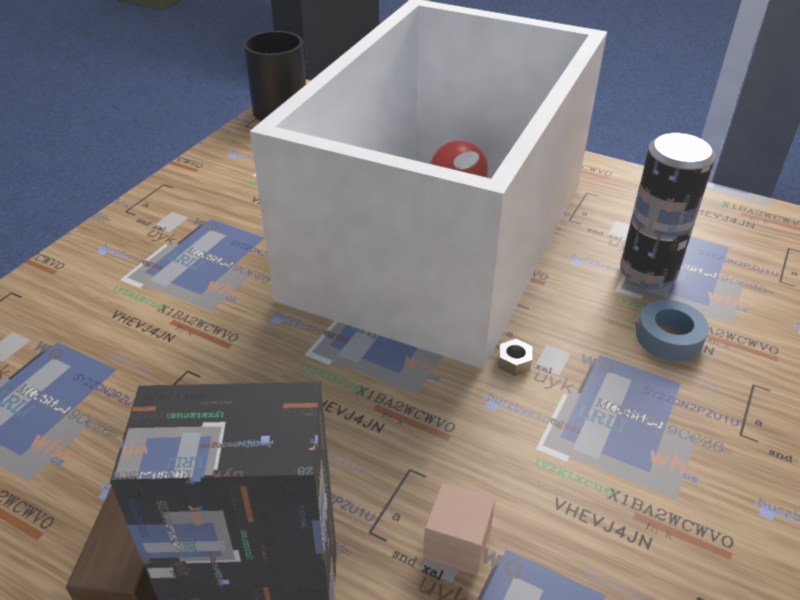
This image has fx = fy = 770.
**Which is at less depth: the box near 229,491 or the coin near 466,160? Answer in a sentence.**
Of the box near 229,491 and the coin near 466,160, the shallower in depth is the box.

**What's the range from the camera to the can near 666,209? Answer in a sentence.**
The can near 666,209 appears at a camera distance of 64.4 cm.

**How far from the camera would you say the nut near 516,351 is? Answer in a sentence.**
The nut near 516,351 lies at roughly 63.5 cm from the camera.

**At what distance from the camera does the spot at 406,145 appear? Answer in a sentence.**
By my estimate, the spot at 406,145 is 84.7 cm from the camera.

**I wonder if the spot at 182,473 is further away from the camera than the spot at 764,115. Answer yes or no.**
No.

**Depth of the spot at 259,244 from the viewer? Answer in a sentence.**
By my estimate, the spot at 259,244 is 75.2 cm from the camera.

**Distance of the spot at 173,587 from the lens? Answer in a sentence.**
In camera coordinates, the spot at 173,587 has a depth of 41.4 cm.

